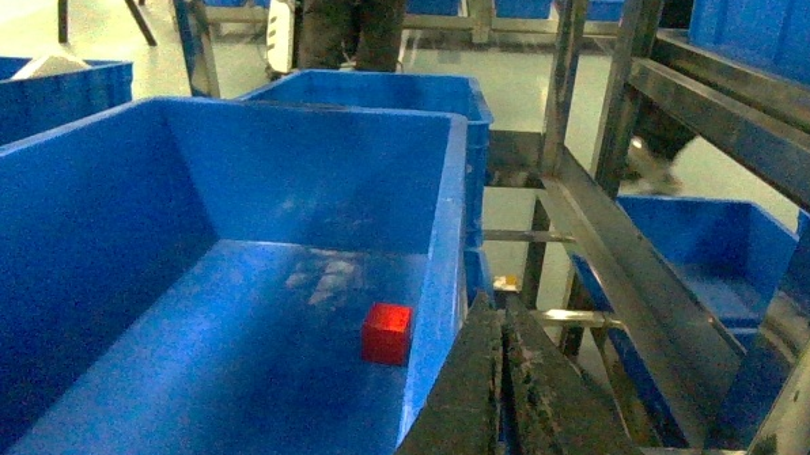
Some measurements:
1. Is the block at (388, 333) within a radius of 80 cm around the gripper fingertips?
yes
